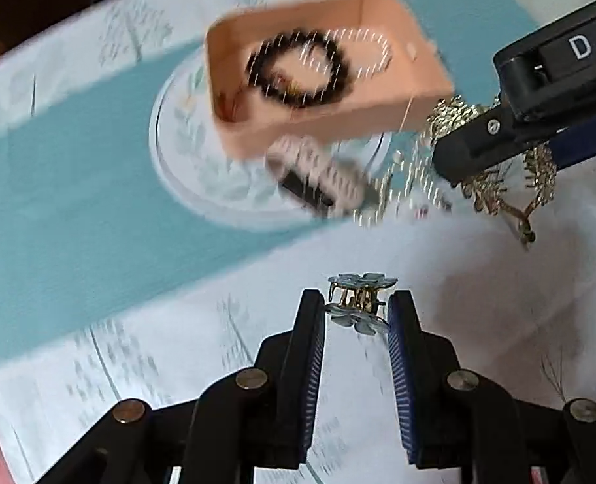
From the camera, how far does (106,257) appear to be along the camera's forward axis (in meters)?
0.282

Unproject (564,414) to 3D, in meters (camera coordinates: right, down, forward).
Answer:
(0.051, 0.036, 0.062)

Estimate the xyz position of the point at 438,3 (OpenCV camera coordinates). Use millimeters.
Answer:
(149, -261, 365)

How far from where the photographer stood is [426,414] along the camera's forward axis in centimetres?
7.4

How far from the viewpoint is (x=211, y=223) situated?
0.948 ft

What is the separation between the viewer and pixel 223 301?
0.271m

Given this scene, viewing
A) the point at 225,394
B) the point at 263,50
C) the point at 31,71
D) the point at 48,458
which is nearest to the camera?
the point at 225,394

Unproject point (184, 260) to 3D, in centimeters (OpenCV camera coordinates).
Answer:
(-8.1, 1.4, 28.0)

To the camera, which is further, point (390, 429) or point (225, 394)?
point (390, 429)

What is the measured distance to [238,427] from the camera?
0.229ft

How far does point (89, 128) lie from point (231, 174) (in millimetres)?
152

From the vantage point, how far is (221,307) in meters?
0.269

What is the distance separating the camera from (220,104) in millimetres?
300

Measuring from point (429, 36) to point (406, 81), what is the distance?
0.254ft

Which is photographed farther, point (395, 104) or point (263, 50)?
point (263, 50)

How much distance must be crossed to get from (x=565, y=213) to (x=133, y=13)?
483mm

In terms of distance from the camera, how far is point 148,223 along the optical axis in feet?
0.954

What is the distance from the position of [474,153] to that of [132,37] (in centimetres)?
37.6

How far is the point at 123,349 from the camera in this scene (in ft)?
0.856

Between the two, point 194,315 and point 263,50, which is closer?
point 194,315

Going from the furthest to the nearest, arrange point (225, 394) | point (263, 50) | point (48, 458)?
point (263, 50) > point (48, 458) > point (225, 394)

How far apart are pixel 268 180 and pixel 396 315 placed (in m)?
0.209

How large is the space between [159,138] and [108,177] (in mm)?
54
